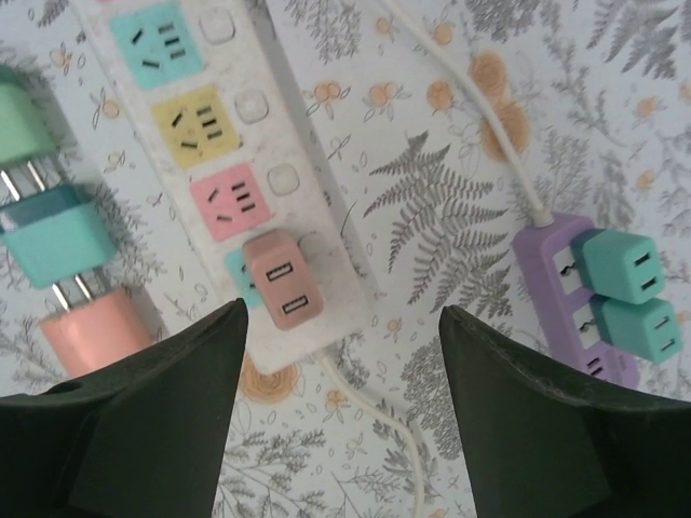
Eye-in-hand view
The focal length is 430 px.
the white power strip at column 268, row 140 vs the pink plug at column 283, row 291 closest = The pink plug
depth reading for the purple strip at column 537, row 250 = 29.9 centimetres
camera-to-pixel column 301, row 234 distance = 24.4 centimetres
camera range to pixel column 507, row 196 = 31.3 centimetres
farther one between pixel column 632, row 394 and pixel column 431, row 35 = Pixel column 431, row 35
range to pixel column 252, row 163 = 23.0 centimetres
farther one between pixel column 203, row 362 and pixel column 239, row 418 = Pixel column 239, row 418
